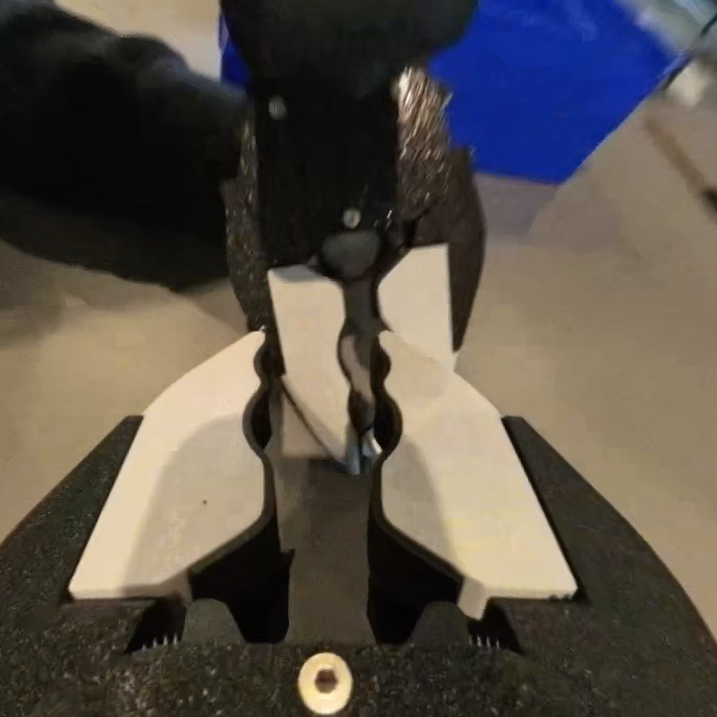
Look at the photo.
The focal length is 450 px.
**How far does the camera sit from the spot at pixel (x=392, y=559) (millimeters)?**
Approximately 70 millimeters.

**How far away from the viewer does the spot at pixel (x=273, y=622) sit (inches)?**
Estimated at 6.2 inches.

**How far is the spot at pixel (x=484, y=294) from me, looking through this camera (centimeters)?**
About 29.2 centimeters.

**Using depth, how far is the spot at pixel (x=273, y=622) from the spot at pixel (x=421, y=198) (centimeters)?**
Estimated: 15.9 centimeters.

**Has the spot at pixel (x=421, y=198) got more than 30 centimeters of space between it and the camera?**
no

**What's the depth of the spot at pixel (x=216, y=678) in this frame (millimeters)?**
Depth: 46 millimeters.

